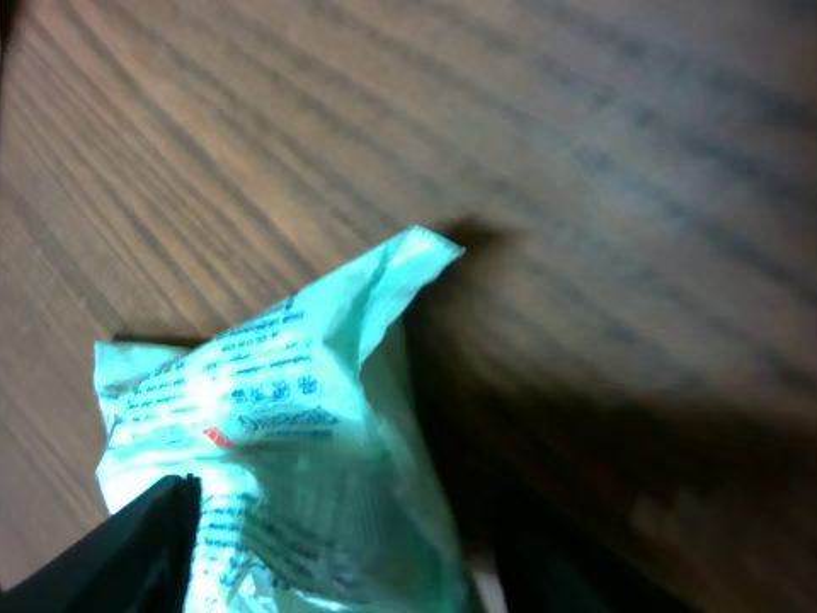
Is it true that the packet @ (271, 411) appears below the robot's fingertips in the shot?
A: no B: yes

A: no

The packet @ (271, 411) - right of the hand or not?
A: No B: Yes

A: No

